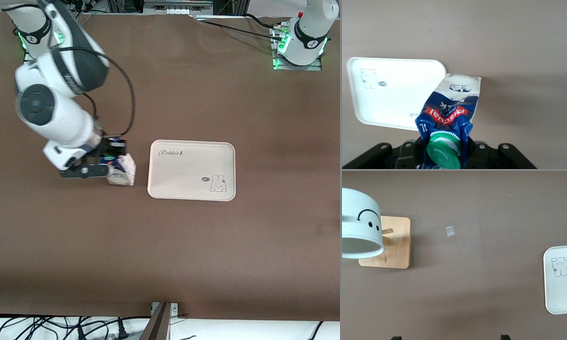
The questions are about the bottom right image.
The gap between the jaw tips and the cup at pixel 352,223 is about 22.4cm.
